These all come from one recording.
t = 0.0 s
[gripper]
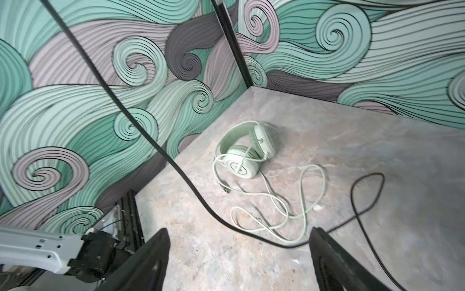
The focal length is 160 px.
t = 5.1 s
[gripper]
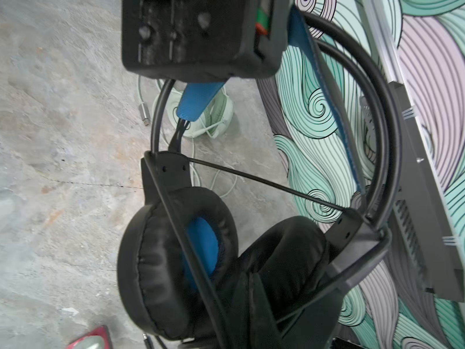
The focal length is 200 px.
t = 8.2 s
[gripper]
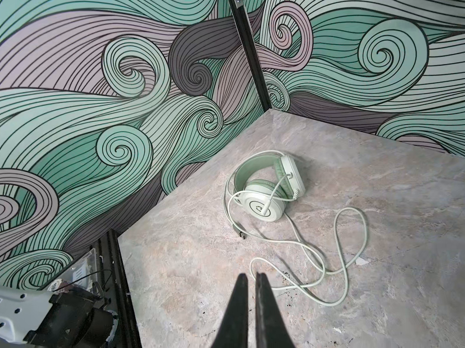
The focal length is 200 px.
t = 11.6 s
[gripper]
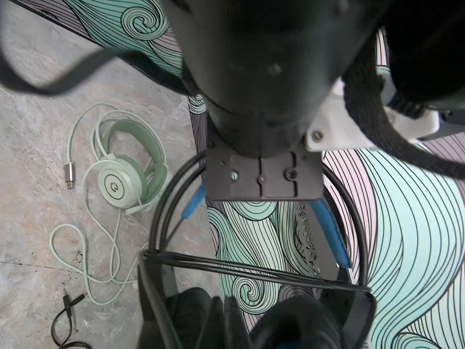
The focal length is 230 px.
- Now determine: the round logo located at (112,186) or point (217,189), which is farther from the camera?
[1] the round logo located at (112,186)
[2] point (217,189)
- 1
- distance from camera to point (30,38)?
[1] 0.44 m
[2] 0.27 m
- 1
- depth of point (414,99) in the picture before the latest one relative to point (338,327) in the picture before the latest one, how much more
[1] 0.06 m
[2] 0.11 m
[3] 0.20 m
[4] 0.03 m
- 2
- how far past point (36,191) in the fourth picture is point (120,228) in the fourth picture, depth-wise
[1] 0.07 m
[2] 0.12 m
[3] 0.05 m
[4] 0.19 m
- 2
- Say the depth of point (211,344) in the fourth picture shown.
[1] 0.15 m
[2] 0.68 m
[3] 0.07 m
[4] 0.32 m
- 3
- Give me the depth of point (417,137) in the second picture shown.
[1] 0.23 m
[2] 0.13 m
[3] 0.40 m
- 3
